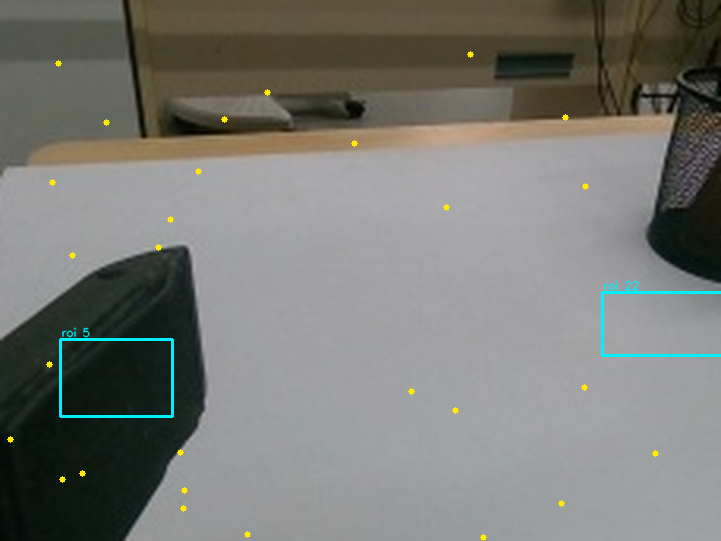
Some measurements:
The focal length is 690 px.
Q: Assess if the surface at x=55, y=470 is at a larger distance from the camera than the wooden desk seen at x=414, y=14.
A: No.
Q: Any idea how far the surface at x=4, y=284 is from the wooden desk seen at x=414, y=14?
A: About 51.2 in.
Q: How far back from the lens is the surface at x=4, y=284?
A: About 13.4 in.
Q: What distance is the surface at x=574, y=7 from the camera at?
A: About 60.5 in.
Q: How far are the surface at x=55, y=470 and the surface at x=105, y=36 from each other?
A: About 56.4 in.
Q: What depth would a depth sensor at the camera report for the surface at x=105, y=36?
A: About 52.9 in.
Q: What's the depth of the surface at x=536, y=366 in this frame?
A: About 11.5 in.
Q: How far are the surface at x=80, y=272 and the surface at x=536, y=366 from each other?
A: About 8.8 in.
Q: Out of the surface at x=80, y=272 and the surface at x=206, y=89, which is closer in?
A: The surface at x=80, y=272.
